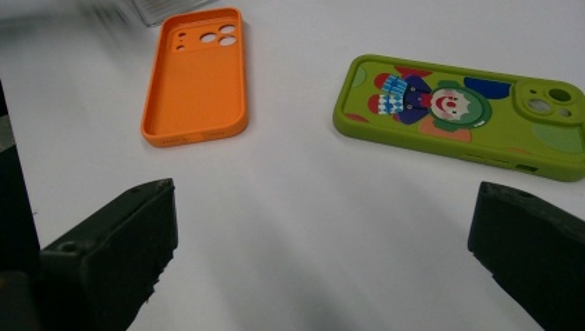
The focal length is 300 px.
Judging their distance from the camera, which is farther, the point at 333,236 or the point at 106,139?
the point at 106,139

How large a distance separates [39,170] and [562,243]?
0.280 metres

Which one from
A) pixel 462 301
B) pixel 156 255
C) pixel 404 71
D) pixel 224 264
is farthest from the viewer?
pixel 404 71

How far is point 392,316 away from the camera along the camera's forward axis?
13.8 cm

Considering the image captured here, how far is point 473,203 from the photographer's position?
0.166m

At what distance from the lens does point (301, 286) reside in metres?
0.150

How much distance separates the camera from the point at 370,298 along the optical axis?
0.472 ft

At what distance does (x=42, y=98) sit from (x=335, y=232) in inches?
10.85

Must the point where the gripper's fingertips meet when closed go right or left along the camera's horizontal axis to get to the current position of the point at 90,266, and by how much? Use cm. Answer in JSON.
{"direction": "left", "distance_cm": 4.6}

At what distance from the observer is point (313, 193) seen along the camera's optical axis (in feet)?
0.588

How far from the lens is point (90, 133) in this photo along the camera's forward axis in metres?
0.227

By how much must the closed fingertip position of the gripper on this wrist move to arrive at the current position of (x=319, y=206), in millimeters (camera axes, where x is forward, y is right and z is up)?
(62, 7, -17)

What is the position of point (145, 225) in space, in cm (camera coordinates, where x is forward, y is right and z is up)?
(7.0, -3.4, -1.4)

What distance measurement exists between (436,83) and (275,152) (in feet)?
0.401

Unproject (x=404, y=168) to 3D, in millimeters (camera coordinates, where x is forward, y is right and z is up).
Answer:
(183, 69, -2)

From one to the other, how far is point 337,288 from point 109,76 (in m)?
0.262

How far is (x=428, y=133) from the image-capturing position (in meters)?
0.184

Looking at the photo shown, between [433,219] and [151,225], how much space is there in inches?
5.69

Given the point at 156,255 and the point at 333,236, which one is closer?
the point at 156,255

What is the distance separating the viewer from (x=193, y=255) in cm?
16.5

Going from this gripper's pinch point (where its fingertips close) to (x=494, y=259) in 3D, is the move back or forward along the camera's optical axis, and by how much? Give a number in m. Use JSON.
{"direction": "back", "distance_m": 0.032}

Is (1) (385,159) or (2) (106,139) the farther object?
(2) (106,139)

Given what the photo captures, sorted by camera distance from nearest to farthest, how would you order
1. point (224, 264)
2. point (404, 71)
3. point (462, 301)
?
1. point (462, 301)
2. point (224, 264)
3. point (404, 71)

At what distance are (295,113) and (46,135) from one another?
195 mm

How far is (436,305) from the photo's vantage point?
0.457 feet

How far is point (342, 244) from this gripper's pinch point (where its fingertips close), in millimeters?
62

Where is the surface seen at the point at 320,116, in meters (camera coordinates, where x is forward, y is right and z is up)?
(0.215, 0.020, 0.035)
